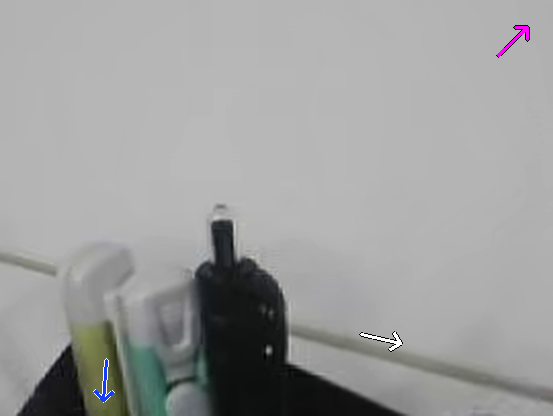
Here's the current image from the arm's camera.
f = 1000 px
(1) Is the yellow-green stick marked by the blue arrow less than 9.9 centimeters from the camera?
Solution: no
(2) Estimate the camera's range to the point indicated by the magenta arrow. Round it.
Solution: The point indicated by the magenta arrow sits about 39 centimeters away.
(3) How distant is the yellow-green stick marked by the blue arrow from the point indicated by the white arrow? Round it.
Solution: roughly 14 centimeters
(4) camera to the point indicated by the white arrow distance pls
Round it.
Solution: About 31 centimeters from the camera.
